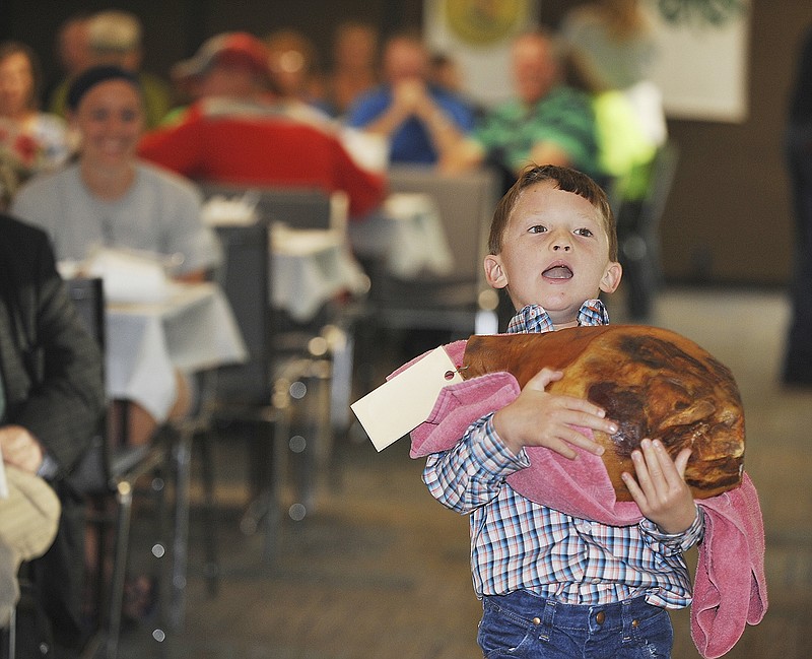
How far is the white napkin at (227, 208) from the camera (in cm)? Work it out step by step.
Edge pixels: (202, 212), (257, 209)
True size: about 18.8 cm
Size in the image = sqrt((257 - 202)^2 + (212 - 209)^2) = 55 px
Focal length: about 2760 px
Distance = focal length * true size / size in the image = 2760 * 18.8 / 55 = 943.4 cm
